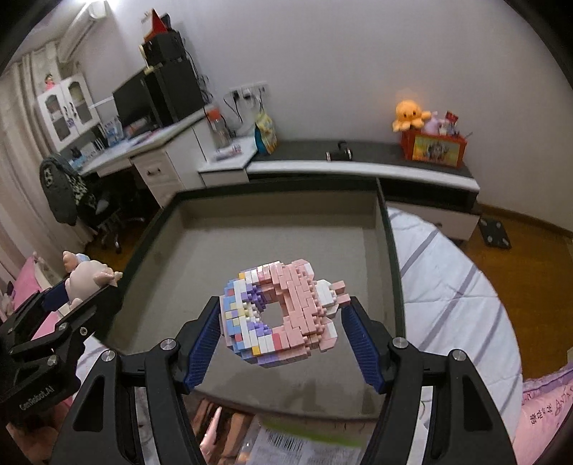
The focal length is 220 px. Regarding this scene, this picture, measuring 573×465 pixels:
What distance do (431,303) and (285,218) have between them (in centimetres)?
19.8

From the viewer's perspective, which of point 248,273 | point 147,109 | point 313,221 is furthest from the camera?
point 147,109

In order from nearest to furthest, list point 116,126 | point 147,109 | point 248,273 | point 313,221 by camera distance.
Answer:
point 248,273 < point 313,221 < point 147,109 < point 116,126

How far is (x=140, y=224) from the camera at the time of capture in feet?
5.61

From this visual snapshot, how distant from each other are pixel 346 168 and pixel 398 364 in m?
0.97

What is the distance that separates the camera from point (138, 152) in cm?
92.2

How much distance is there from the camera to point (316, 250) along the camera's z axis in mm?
242

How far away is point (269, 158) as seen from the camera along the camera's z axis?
1.11 m

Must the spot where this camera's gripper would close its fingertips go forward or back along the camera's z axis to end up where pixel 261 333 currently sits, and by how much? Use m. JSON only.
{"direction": "back", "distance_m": 0.041}

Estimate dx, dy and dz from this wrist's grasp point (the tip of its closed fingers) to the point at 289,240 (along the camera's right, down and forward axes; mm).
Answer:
(7, -42, 129)

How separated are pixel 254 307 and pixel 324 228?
0.595ft

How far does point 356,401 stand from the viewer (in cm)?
13.2

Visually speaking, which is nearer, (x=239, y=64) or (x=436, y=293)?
(x=436, y=293)

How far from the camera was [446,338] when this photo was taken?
0.474 feet

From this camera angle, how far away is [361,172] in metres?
0.88

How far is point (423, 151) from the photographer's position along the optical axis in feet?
2.74

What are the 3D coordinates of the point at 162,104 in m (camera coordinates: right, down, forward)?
(-0.651, -0.766, 0.884)

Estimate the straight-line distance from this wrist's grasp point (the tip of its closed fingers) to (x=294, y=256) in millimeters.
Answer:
116

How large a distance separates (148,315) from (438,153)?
120.9 cm

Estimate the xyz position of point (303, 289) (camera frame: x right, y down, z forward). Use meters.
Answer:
(0.010, 0.020, 0.099)

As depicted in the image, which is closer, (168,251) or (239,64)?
(168,251)

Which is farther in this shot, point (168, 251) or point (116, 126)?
point (116, 126)

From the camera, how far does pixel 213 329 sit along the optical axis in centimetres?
9.3

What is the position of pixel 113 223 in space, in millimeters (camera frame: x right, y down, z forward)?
(-1520, -199, 1556)

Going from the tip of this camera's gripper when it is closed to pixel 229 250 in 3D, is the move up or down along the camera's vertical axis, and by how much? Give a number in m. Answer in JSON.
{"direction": "up", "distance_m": 0.030}

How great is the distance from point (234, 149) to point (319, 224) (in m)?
1.08

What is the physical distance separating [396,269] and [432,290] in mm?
76
